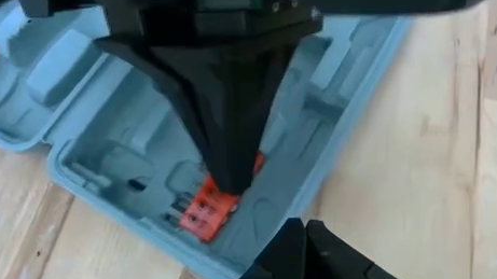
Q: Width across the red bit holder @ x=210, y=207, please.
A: 0.020 m.
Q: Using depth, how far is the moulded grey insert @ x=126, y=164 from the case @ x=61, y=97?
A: 0.062 m.
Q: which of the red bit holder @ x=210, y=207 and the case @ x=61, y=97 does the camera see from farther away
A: The case.
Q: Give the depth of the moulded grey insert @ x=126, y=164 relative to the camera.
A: 0.190 m.
